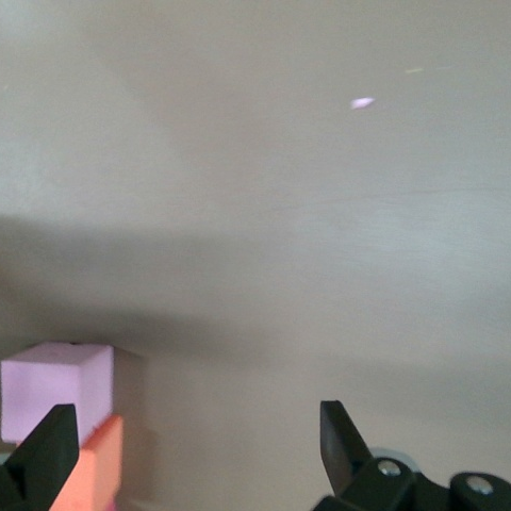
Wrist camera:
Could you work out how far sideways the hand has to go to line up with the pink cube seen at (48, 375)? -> 11.1 centimetres to the left
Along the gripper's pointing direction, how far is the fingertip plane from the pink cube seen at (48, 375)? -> 11.7 centimetres
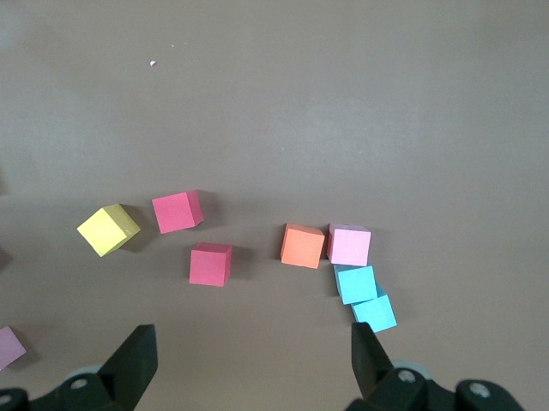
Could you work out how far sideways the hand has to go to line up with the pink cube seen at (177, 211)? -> 14.8 centimetres to the left
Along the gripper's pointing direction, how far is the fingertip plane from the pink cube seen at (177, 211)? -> 38.8 centimetres
